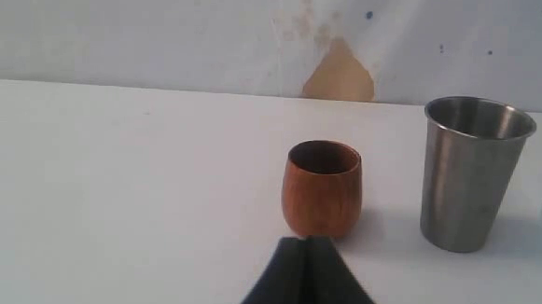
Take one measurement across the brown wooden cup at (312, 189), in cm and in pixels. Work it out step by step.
Actual span ≈ 6.9 cm
Opposite edges: (282, 189), (361, 189)
Apparent span = 361 - 282 = 79 px
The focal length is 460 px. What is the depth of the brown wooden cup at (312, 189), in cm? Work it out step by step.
Depth = focal length × actual span / apparent span = 460 × 6.9 / 79 = 40.2 cm
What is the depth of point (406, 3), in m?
0.64
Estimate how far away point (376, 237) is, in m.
0.42
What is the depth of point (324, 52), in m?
0.69
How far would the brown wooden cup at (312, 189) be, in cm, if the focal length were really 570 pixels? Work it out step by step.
Depth = focal length × actual span / apparent span = 570 × 6.9 / 79 = 49.8 cm
